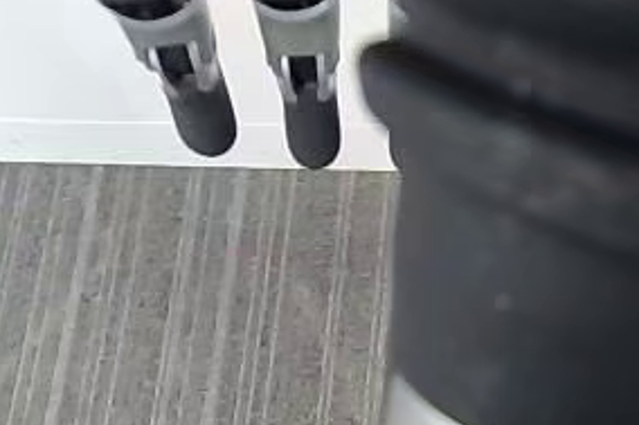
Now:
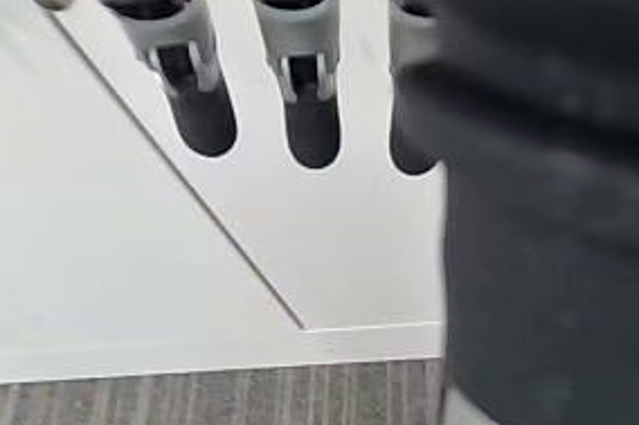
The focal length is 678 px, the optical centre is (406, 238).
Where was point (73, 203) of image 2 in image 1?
out of view
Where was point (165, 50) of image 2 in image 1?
on the gripper
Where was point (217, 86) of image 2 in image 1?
on the gripper
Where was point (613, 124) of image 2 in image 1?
on the gripper
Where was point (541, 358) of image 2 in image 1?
on the gripper
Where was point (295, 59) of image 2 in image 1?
on the gripper
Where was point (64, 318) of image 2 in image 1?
hidden
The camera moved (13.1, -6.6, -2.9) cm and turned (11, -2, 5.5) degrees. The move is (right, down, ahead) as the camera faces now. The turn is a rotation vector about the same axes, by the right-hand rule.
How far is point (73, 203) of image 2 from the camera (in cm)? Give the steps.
Match in image 1: out of view, so can't triangulate
Depth ≈ 43.3 cm
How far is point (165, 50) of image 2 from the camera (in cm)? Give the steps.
Match in image 1: it moves with the camera, so can't triangulate
Depth ≈ 14.7 cm
